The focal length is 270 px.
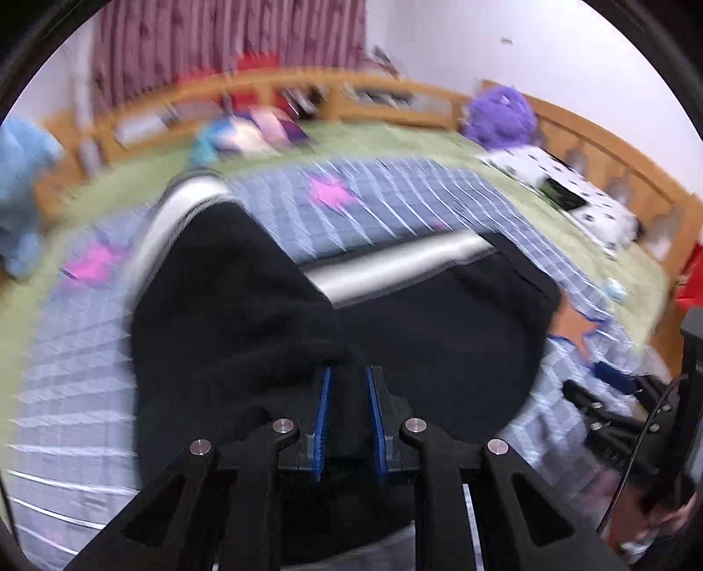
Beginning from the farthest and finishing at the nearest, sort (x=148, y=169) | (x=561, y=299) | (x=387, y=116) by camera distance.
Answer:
1. (x=387, y=116)
2. (x=148, y=169)
3. (x=561, y=299)

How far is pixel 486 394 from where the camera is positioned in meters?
0.219

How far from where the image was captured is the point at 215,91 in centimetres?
65.7

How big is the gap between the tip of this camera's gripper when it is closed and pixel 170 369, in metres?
0.134

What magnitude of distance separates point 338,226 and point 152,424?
360 mm

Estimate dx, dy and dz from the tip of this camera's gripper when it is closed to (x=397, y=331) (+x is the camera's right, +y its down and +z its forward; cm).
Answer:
(4.9, -0.9, 13.0)

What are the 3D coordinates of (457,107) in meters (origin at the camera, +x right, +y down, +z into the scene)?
(0.562, -1.007, 1.023)

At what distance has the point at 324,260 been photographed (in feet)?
0.998

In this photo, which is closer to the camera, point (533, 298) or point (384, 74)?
point (533, 298)

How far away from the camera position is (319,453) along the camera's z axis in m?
0.064

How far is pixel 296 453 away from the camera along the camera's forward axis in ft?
0.212

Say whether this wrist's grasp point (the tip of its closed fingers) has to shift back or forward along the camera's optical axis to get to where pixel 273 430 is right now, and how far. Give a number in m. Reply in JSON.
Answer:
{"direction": "back", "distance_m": 0.060}

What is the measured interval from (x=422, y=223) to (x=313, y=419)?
428mm

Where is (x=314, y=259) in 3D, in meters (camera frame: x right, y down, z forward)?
(-0.037, -0.053, 0.306)

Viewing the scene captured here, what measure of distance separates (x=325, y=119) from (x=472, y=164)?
0.608 meters

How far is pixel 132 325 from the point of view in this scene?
184 millimetres

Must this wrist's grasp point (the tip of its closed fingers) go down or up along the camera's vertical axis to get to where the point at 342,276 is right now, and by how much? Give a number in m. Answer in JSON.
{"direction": "up", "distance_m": 0.066}

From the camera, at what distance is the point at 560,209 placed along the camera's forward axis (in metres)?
0.622

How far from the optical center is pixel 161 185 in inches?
21.23

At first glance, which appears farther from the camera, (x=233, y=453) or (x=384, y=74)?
(x=384, y=74)

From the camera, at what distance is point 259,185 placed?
0.463 meters

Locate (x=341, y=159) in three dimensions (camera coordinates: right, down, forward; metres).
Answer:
(-0.016, -0.393, 0.654)

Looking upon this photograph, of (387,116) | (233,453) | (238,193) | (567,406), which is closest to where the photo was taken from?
(233,453)

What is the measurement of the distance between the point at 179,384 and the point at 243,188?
41.1cm

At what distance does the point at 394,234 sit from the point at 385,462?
0.380 metres

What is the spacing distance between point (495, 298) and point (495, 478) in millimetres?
273

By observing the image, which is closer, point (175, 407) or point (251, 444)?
point (251, 444)
